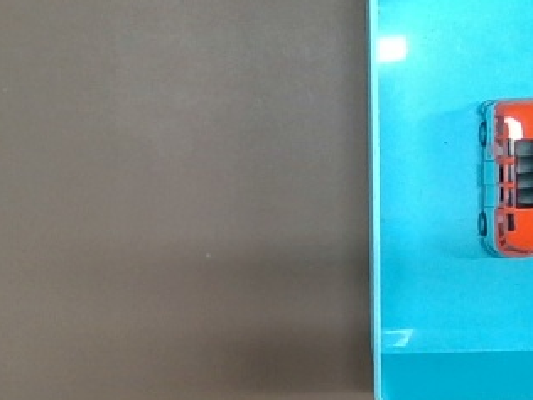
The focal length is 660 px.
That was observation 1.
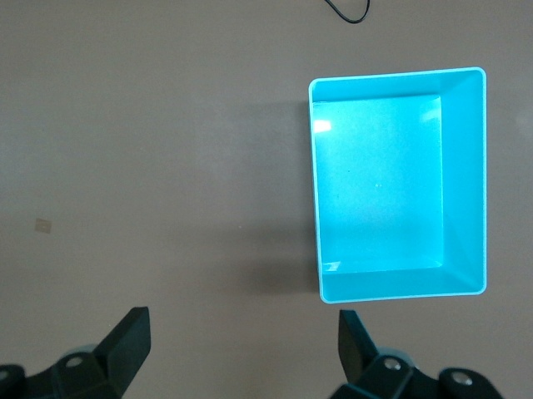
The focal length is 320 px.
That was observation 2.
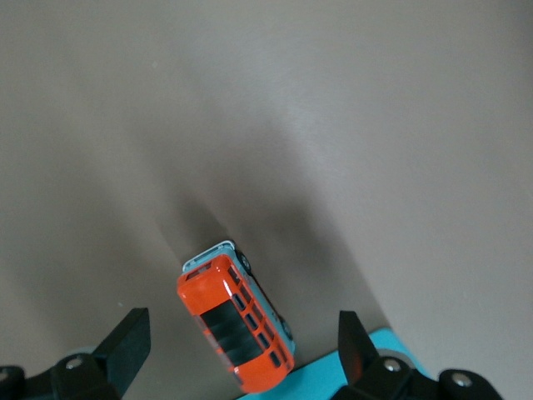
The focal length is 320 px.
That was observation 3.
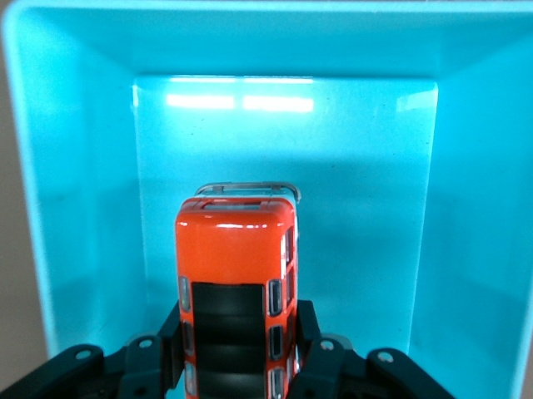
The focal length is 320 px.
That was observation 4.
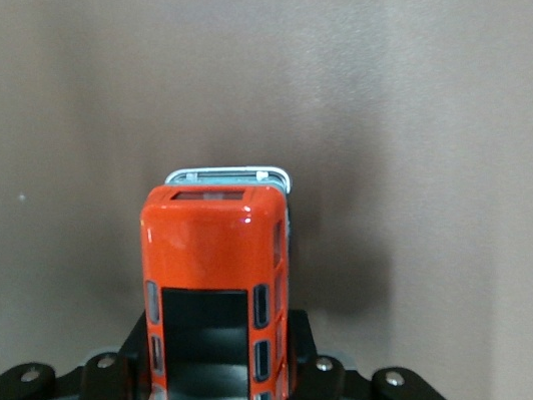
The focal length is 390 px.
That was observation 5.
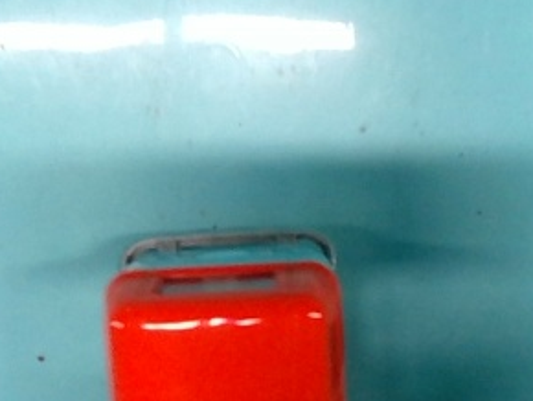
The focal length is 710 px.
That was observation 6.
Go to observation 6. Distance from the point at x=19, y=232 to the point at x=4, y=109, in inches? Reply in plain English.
Straight-line distance, the point at x=4, y=109 to the point at x=19, y=232: 1.2 inches.
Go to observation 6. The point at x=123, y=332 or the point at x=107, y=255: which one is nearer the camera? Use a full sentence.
From the camera's viewpoint, the closer of the point at x=123, y=332 and the point at x=107, y=255 is the point at x=123, y=332.
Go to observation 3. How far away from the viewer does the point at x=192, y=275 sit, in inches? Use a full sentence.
The camera is separated from the point at x=192, y=275 by 9.4 inches.
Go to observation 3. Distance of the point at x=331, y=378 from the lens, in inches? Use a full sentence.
The depth of the point at x=331, y=378 is 10.9 inches.
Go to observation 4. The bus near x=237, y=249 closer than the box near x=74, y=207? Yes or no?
yes
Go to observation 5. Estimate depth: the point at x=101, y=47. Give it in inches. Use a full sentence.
Measured from the camera, the point at x=101, y=47 is 6.2 inches away.
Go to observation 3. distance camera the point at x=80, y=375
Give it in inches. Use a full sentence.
Seen from the camera, the point at x=80, y=375 lies at a depth of 4.0 inches.
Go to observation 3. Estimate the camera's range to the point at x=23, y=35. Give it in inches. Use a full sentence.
The camera depth at the point at x=23, y=35 is 10.1 inches.
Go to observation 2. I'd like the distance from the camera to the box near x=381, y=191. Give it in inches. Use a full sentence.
The box near x=381, y=191 is at a depth of 21.6 inches.
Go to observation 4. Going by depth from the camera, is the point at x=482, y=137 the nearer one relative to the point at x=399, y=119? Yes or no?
yes
